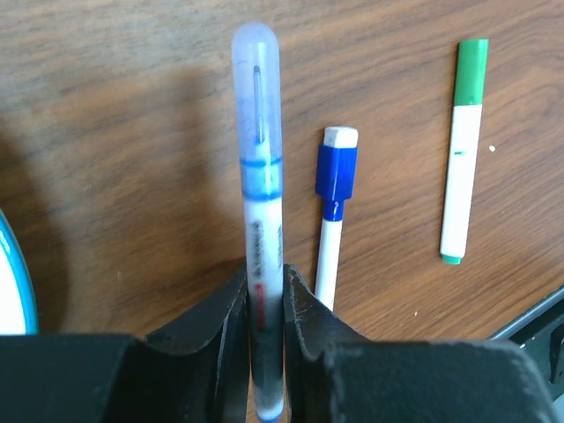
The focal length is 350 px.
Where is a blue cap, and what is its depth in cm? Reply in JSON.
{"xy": [339, 147], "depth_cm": 14.1}
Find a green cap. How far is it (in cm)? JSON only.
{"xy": [472, 50], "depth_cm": 16.3}
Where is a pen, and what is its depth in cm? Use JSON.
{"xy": [256, 43], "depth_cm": 8.2}
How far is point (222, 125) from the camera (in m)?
0.128
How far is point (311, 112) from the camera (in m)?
0.142
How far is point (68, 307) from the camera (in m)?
0.122
